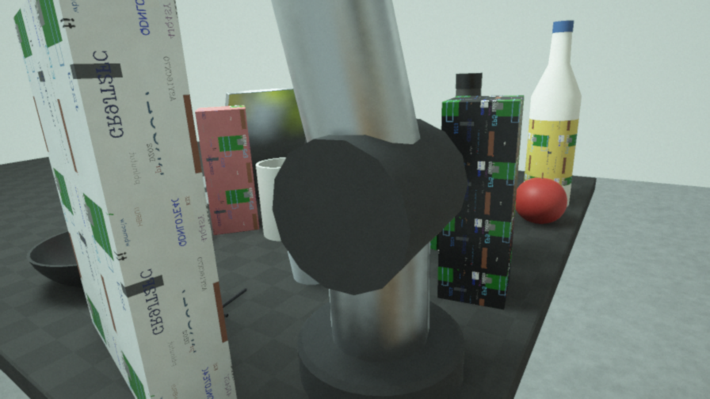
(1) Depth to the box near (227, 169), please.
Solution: Approx. 625mm.
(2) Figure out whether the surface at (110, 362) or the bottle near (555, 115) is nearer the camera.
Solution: The surface at (110, 362).
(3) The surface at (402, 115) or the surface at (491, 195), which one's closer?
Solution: The surface at (402, 115).
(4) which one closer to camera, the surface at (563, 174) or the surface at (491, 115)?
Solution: The surface at (491, 115).
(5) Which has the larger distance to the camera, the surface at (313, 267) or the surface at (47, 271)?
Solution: The surface at (47, 271).
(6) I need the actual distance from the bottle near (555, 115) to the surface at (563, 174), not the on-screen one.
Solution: Approx. 101mm.
